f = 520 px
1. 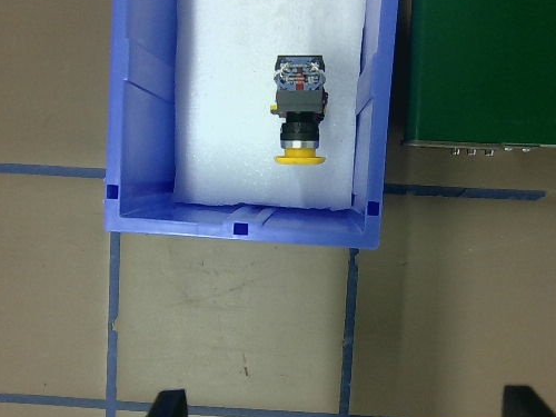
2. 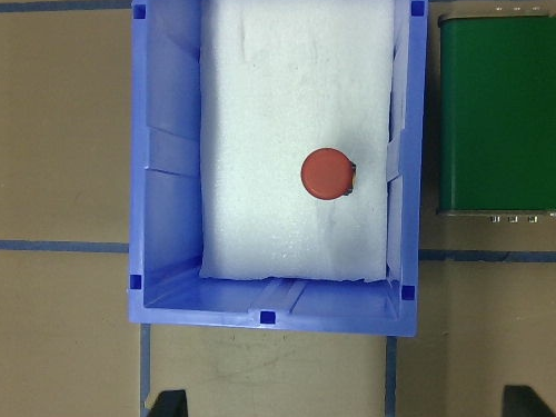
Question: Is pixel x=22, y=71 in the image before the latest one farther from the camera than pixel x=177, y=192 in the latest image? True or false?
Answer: True.

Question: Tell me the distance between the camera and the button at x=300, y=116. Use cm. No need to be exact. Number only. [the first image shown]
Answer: 37

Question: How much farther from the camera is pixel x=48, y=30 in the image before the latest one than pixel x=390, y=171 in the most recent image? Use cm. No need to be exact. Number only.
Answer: 10

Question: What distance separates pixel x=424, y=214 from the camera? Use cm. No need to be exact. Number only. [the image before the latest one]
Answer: 50

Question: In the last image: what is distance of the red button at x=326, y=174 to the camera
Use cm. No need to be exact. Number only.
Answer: 38

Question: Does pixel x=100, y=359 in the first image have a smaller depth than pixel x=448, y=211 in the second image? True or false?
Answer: False.

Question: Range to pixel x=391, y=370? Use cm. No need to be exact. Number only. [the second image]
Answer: 48

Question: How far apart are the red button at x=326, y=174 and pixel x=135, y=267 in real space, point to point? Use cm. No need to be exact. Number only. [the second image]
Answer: 15

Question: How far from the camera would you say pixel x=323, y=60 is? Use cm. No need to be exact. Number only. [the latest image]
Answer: 45

